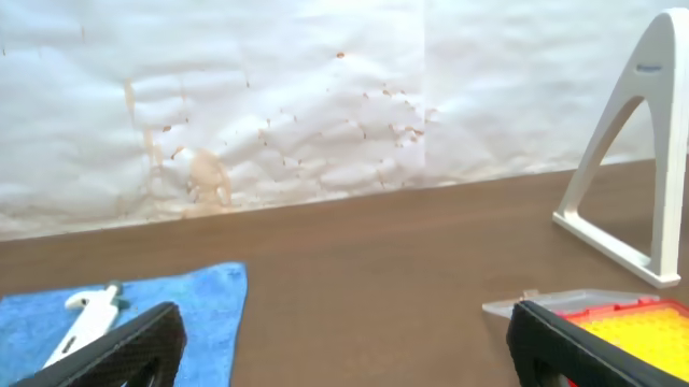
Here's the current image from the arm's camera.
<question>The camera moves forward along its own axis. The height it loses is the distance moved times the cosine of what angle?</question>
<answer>Approximately 66 degrees.</answer>
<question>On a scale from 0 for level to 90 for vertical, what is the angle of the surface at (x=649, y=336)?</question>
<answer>Approximately 2 degrees.</answer>
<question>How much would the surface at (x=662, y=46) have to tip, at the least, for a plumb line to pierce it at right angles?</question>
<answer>Approximately 89 degrees.</answer>
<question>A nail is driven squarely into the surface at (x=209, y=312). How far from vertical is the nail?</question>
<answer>Approximately 1 degree.</answer>
